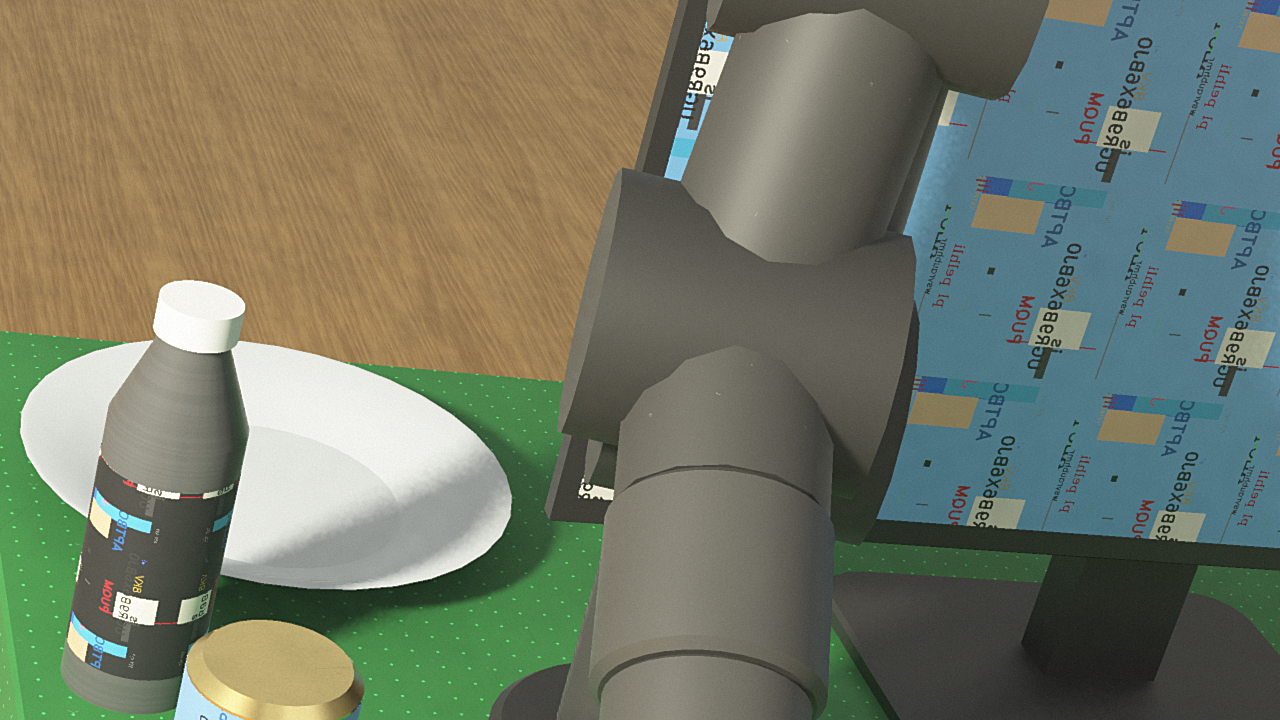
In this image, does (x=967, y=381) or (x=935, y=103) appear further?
(x=967, y=381)

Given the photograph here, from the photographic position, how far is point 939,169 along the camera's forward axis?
1009 mm

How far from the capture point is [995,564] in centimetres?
126.3

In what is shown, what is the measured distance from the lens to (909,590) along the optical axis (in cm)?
119.7

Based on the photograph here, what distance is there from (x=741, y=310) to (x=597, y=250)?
75 mm

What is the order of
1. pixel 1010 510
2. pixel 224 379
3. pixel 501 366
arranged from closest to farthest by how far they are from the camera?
pixel 224 379 → pixel 1010 510 → pixel 501 366

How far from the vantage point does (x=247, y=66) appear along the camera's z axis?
3.63m

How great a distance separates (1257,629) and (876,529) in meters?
0.26

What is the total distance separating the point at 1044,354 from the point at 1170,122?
0.10m

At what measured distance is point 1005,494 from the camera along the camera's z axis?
109.2cm

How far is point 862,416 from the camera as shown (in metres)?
0.83

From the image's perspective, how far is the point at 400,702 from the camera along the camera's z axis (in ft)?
3.40

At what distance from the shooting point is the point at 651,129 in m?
0.97

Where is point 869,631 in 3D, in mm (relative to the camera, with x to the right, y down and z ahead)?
(98, 116, 1155)

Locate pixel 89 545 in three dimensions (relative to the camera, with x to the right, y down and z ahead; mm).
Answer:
(-198, 67, 968)

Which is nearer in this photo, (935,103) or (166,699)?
(935,103)

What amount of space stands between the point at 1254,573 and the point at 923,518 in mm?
305
